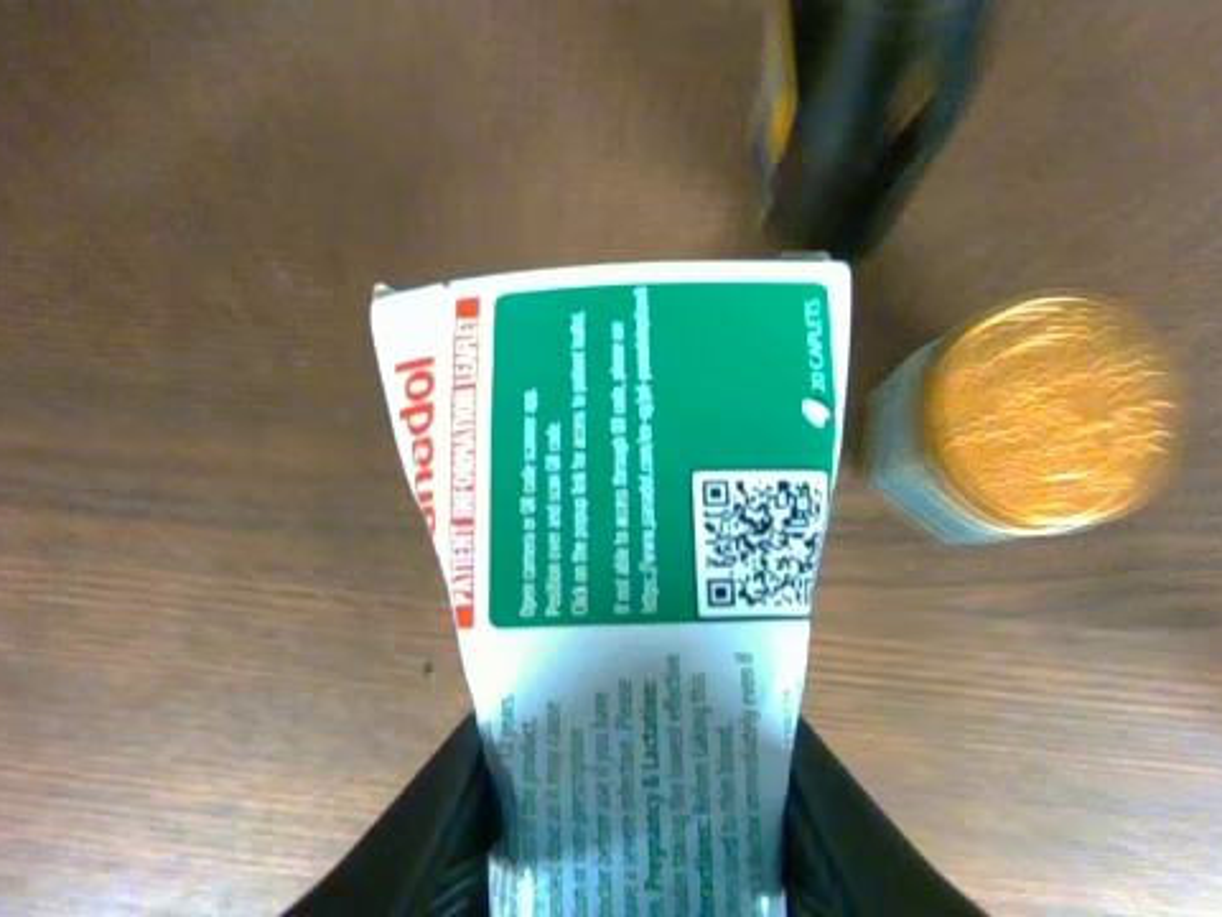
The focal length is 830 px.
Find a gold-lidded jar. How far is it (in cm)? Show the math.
Position in the image: (1027, 411)
Opposite edges: (1010, 307), (1034, 532)
Span in pixels = √((1034 − 1010)² + (532 − 307)²) = 226 px
Physical span ≈ 3.8 cm
Depth = focal length × physical span ÷ span in pixels = 830 × 3.8 ÷ 226 = 14.0 cm
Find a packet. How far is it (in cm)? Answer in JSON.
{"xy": [614, 393], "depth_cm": 8.3}
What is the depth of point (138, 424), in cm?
20.3
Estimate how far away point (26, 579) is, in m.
0.20
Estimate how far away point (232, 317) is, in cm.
20.5
